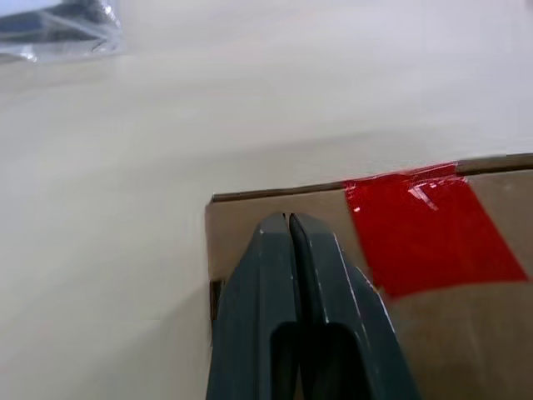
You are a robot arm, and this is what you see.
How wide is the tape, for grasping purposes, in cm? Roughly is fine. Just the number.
4
